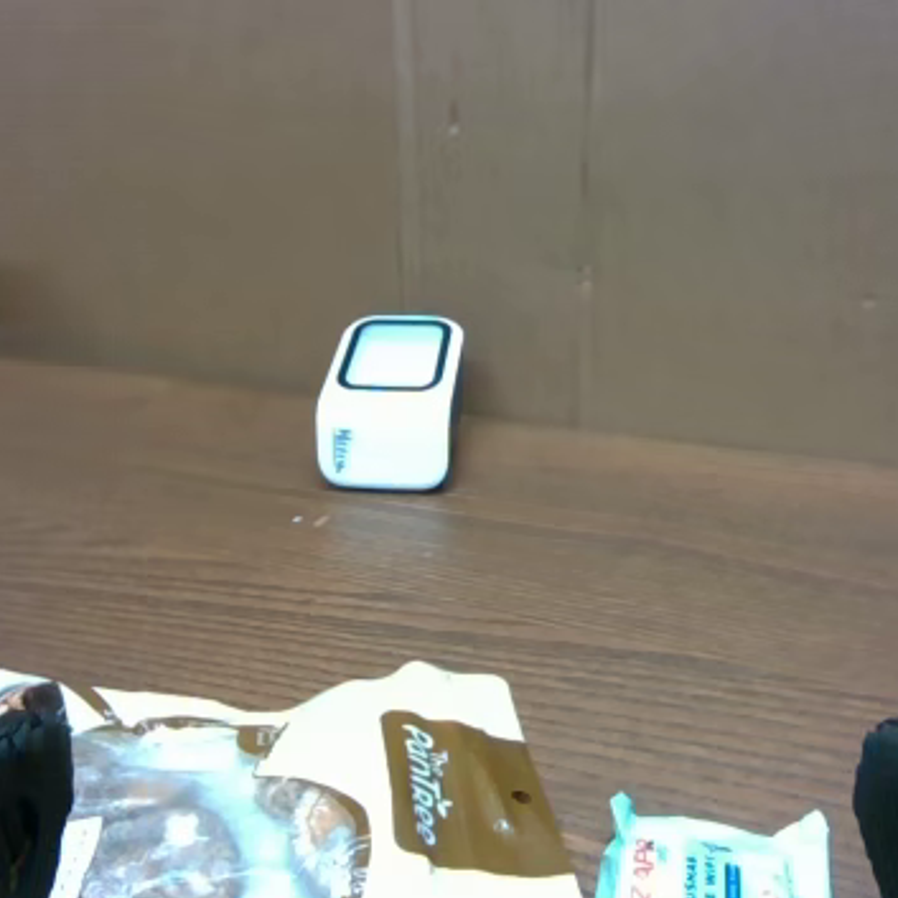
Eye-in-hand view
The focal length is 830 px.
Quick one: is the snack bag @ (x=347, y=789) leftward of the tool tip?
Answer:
yes
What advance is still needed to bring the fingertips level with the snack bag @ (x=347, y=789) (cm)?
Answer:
14.4
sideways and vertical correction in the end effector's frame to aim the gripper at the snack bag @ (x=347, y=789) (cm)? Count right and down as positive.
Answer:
-4.3, 15.8
